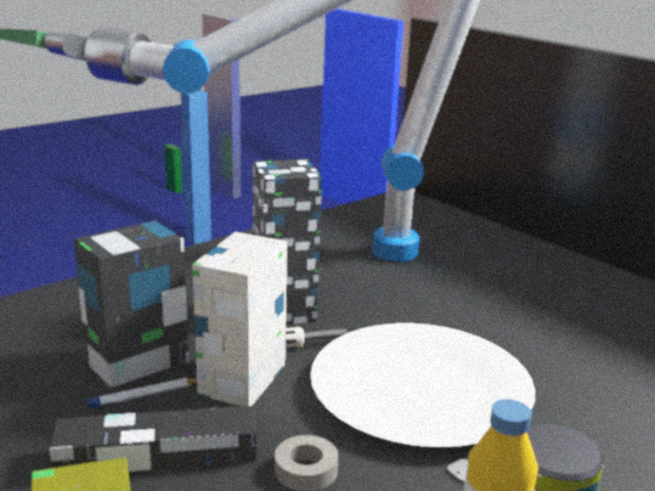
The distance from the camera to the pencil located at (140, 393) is 0.857 meters.
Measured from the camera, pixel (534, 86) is 1.272 meters away.
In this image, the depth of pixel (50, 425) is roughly 0.809 meters.
